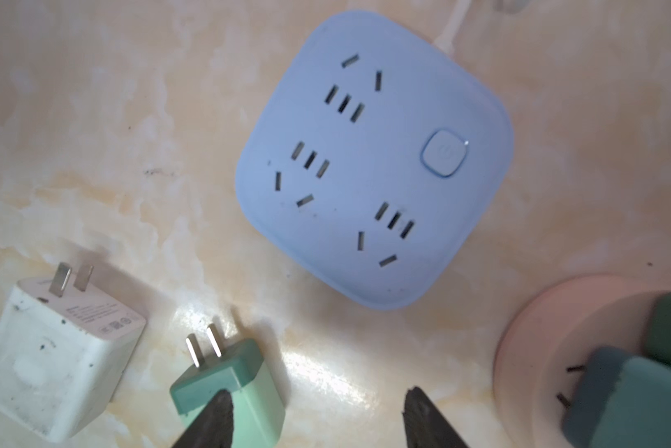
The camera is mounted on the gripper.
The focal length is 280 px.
Operator: From the wrist camera view, how far is the green plug from the fingertips, in millimeters?
Robot: 48 mm
Operator: What is the lateral distance, with direction, from the gripper tips to the blue power strip, in millimeters?
Robot: Right by 25 mm
Operator: From the gripper's perspective, how far above or below its aim is the blue power strip, in millimeters?
Robot: Up by 66 mm
Operator: teleop check: sideways distance from claw to the round pink socket, in millimeters?
Robot: Right by 96 mm
